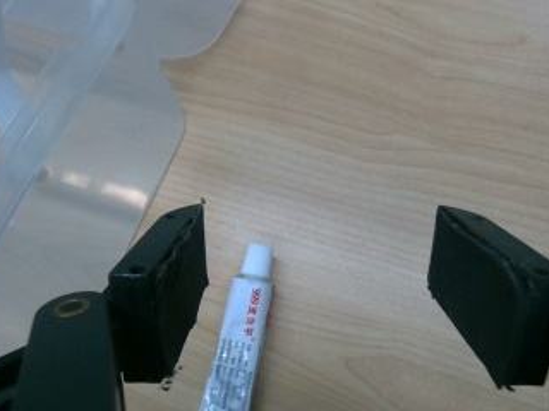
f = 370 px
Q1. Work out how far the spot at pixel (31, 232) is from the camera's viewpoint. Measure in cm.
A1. Maybe 22 cm.

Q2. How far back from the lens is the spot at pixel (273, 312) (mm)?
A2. About 194 mm.

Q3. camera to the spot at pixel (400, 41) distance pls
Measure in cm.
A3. Around 24 cm.

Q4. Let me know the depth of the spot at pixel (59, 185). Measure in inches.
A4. The camera is 9 in from the spot at pixel (59, 185).

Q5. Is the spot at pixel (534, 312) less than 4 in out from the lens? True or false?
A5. true

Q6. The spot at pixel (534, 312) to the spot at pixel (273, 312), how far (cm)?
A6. Roughly 14 cm in a straight line.

